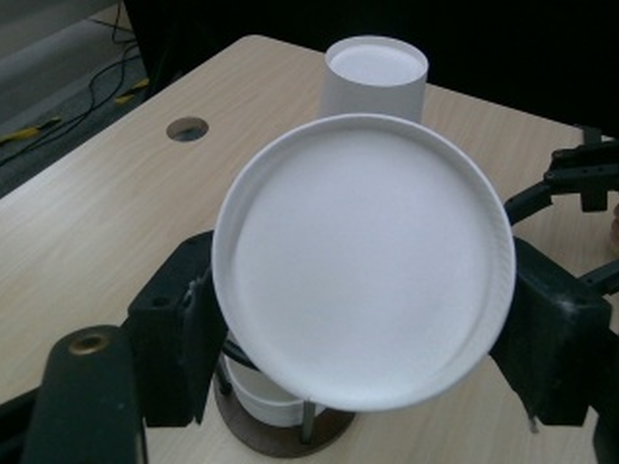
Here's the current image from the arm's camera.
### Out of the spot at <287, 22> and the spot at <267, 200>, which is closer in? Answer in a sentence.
Depth-wise, of the spot at <287, 22> and the spot at <267, 200>, the nearer is the spot at <267, 200>.

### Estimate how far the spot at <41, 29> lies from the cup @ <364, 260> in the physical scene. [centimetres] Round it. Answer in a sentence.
A straight line from the cup @ <364, 260> to the spot at <41, 29> would be 176 centimetres long.

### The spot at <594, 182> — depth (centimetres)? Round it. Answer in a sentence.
The spot at <594, 182> lies at roughly 31 centimetres from the camera.

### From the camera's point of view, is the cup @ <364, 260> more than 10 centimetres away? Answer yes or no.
No

